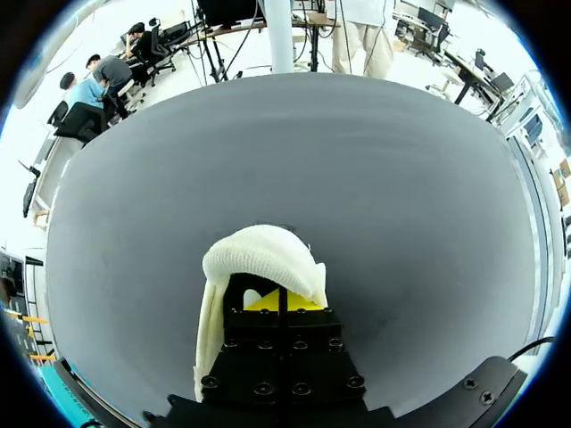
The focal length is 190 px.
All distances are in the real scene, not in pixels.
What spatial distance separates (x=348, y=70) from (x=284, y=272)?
4.118 ft

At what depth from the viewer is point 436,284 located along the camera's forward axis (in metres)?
0.16

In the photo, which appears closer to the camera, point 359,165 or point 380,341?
point 380,341

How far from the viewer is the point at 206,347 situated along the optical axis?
0.281 ft

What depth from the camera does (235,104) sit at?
0.26 meters

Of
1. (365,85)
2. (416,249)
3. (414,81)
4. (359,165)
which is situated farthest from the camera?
(414,81)

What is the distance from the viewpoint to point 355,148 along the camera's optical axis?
215 millimetres

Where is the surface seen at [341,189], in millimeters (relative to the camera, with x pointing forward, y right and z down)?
(198, 63, -32)

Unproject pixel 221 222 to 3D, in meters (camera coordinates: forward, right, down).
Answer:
(0.196, -0.067, 0.004)

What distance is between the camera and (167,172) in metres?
0.23

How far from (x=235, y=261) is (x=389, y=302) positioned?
0.16 meters

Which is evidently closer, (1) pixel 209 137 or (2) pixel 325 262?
(2) pixel 325 262

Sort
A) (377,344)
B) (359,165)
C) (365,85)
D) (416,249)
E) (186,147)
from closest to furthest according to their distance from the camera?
(377,344)
(416,249)
(359,165)
(186,147)
(365,85)

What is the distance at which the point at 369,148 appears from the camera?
0.21m

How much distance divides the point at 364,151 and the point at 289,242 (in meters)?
0.18

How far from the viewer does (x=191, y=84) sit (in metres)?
1.58

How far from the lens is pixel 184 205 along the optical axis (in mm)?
206

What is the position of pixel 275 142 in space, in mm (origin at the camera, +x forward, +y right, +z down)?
(224, -11, -96)

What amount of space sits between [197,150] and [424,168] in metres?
0.32

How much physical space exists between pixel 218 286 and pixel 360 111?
29.1 cm

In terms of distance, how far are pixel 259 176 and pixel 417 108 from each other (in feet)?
1.06

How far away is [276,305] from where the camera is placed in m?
0.09

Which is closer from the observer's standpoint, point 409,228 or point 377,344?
point 377,344
